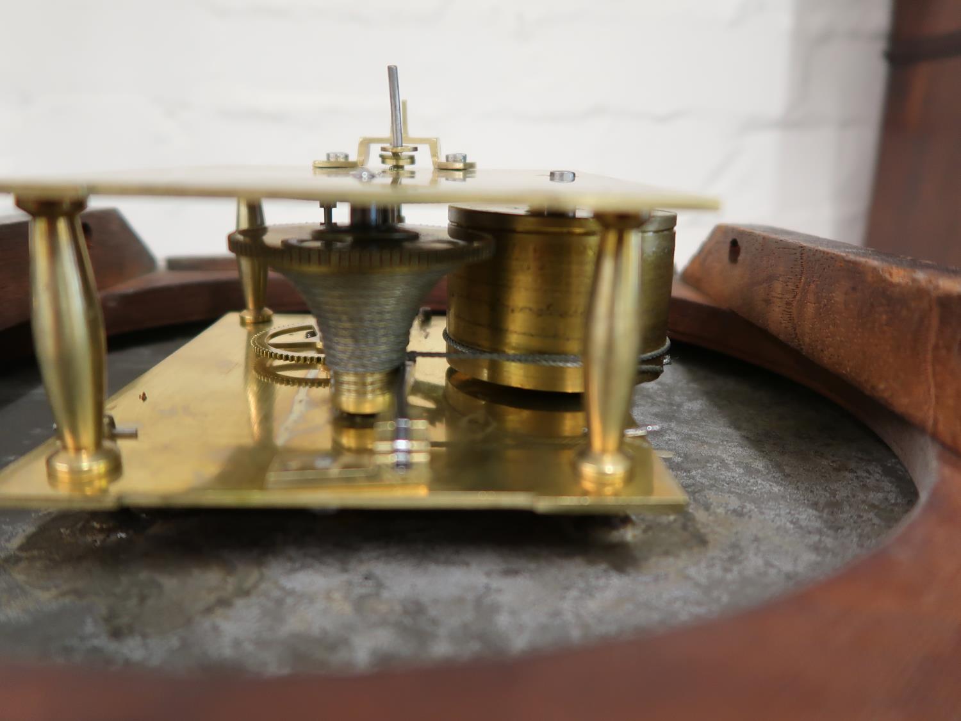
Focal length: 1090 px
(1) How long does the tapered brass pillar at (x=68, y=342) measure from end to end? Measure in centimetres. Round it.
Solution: About 5 centimeters, I think.
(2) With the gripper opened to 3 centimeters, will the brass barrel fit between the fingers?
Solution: nope
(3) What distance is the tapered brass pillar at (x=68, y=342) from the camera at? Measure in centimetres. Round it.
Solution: Looks like 21 centimeters.
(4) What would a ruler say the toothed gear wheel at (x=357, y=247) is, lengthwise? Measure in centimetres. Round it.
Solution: Probably 6 centimeters.
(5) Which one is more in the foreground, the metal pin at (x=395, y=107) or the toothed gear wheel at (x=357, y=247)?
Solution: The toothed gear wheel sits closer.
